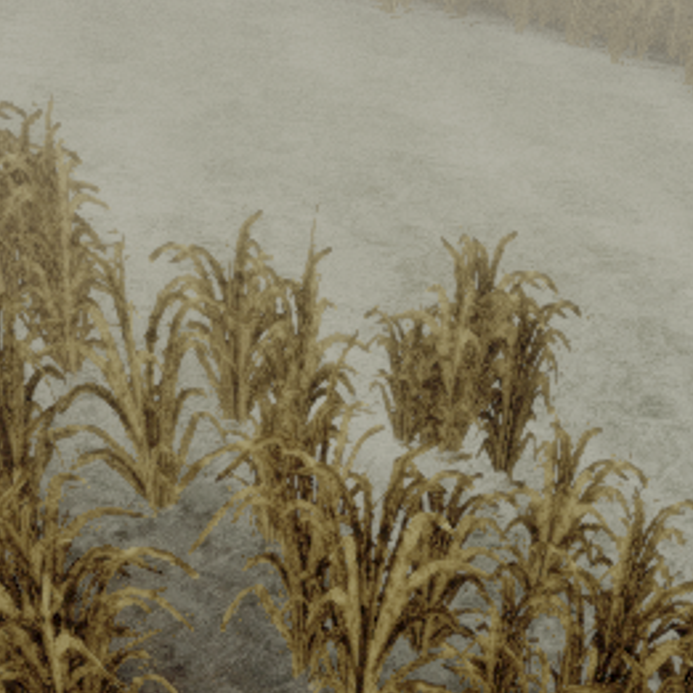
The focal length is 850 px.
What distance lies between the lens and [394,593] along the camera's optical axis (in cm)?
397

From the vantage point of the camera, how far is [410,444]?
22.9 feet

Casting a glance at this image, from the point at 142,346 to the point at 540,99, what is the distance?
34.2 feet

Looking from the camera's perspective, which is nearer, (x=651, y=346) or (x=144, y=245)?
(x=651, y=346)

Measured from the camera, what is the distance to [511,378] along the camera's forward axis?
606 centimetres

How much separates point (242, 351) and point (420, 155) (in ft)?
23.0

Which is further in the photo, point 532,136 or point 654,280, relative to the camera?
point 532,136

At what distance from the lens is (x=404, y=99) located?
593 inches

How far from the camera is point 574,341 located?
8.53 m

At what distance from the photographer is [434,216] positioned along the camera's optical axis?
433 inches

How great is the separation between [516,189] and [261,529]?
7.75m

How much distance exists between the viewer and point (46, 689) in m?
3.95

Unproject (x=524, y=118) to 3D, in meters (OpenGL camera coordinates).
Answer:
(3.17, 3.93, -14.79)

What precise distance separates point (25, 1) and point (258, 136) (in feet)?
23.4

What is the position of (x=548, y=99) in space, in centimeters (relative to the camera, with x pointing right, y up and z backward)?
(384, 456, -1580)

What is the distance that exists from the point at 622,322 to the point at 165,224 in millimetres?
5198

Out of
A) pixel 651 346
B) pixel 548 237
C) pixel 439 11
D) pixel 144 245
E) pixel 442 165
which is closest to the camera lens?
pixel 651 346

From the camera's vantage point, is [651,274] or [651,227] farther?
[651,227]

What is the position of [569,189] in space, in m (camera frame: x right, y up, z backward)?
(3.28, 2.25, -12.12)

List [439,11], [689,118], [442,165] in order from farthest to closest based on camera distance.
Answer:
[439,11] → [689,118] → [442,165]

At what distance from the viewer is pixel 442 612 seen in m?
3.93

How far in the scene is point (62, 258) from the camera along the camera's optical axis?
7123 millimetres

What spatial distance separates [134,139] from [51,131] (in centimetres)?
526
